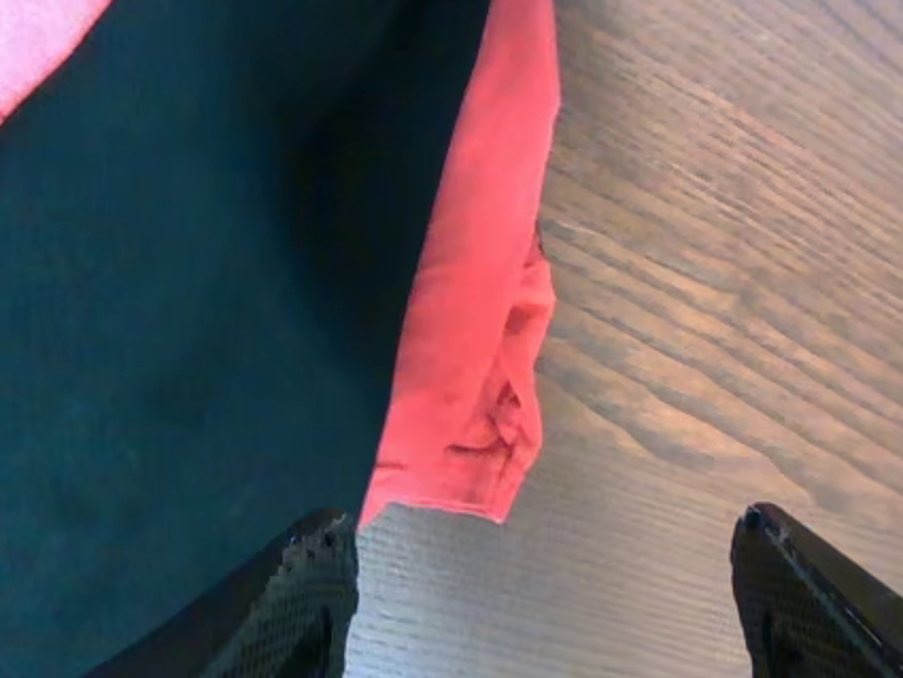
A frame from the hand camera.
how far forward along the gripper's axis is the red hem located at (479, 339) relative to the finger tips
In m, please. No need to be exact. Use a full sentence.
Measured along the approach axis, the fingertips are short of the red hem located at (479, 339) by 0.12 m.
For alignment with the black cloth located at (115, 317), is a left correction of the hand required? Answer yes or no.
Yes
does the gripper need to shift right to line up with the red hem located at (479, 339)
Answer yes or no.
No
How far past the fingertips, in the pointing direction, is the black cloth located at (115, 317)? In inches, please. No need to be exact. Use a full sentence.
Along where the gripper points, the separation between its tips and the black cloth located at (115, 317) is 3 in.
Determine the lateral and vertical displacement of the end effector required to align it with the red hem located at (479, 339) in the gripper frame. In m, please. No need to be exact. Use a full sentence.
The alignment correction needed for the red hem located at (479, 339) in gripper coordinates is 0.02 m to the left and 0.04 m down.
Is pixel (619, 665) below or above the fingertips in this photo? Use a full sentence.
Pixel (619, 665) appears below the fingertips in the photo.
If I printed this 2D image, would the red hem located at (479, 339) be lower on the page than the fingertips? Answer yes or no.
No.
